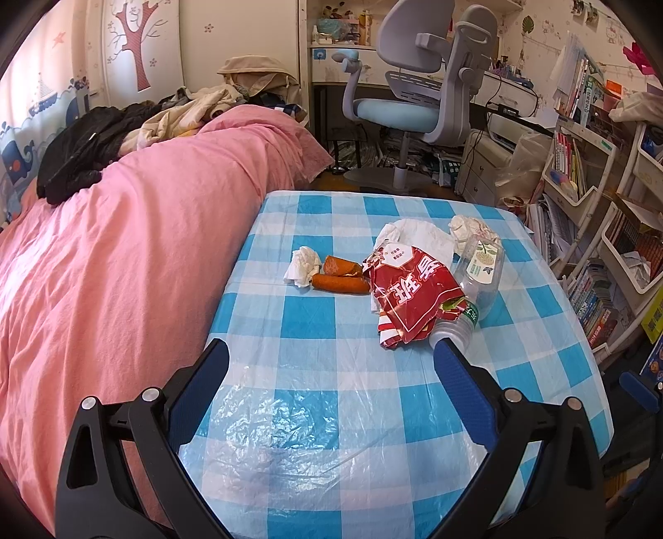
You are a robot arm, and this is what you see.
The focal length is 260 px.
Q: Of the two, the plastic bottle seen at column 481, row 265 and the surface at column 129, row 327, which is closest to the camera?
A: the surface at column 129, row 327
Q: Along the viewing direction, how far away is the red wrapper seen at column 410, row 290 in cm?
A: 25.3 cm
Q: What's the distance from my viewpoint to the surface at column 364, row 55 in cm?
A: 84.6 cm
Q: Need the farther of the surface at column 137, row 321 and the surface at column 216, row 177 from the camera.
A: the surface at column 216, row 177
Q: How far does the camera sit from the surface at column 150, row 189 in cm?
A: 36.5 cm
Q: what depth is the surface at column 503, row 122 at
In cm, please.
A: 83.6 cm
